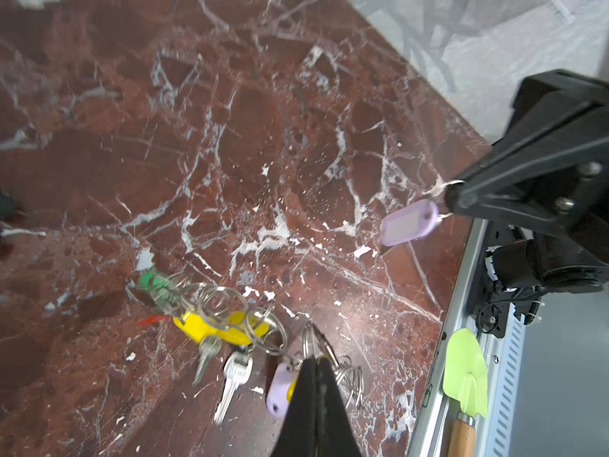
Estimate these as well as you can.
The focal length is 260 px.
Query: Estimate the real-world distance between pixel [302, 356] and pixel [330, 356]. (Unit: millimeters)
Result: Roughly 33 millimeters.
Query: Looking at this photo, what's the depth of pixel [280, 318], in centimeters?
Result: Roughly 27.6 centimeters.
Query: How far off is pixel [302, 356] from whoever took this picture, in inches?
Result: Roughly 10.7 inches.
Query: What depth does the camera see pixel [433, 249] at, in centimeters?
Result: Roughly 38.3 centimeters.
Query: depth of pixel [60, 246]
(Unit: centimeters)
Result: Roughly 23.2 centimeters.
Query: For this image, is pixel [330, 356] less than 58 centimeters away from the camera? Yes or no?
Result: Yes.
